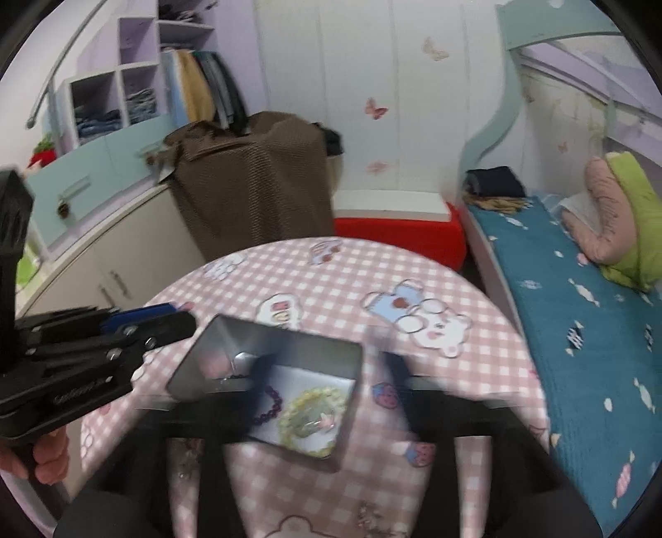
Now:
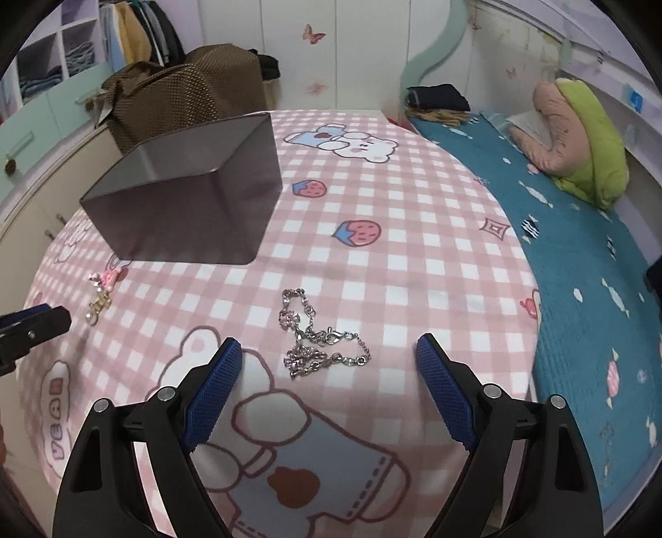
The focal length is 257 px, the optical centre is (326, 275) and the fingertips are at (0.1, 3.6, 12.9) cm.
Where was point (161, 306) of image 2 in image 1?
[258, 490]
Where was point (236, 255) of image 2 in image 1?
[325, 465]
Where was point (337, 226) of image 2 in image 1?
[407, 446]
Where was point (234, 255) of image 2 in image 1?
[323, 465]
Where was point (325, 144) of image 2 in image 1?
[403, 321]
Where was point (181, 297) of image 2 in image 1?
[276, 488]
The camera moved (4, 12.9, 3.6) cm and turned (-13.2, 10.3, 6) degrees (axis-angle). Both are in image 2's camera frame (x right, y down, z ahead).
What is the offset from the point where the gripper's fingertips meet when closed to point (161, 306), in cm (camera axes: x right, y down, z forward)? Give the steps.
Same point in image 1: (258, 490)
Lens distortion: too large to triangulate
Depth ≈ 14.4 cm
Right of the camera ≈ -10.9 cm
Down from the camera ≈ 2.1 cm
Offset = (right, down, depth) - fingertips = (-10.9, 2.1, 14.4) - (0.1, 3.6, 12.9) = (-11.0, -1.5, 1.5) cm
If I closed now, would that point be between the fingertips? no
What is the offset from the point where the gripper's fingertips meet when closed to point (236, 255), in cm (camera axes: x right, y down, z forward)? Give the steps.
Same point in image 1: (325, 465)
Lens distortion: too large to triangulate
Depth ≈ 15.5 cm
Right of the camera ≈ -5.7 cm
Down from the camera ≈ -1.2 cm
Offset = (right, down, depth) - fingertips = (-5.7, -1.2, 15.5) - (0.1, 3.6, 12.9) = (-5.8, -4.8, 2.6) cm
If I closed now, would that point be between the fingertips? no
